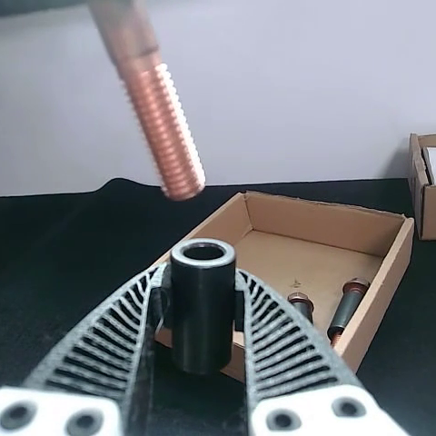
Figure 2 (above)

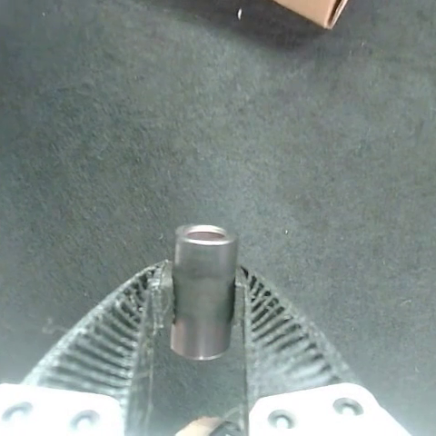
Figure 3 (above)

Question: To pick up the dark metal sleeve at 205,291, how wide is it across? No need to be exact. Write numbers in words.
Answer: Eighteen millimetres

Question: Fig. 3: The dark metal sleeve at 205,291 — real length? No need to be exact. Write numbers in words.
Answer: Forty-one millimetres

